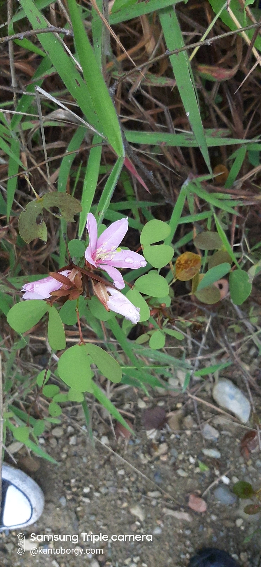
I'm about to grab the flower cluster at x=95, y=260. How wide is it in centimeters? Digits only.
8.9

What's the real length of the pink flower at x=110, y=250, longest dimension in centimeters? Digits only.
6.4

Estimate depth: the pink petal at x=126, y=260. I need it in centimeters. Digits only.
31.6

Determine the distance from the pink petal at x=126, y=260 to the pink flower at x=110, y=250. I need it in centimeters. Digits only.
1.5

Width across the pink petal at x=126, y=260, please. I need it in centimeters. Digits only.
1.4

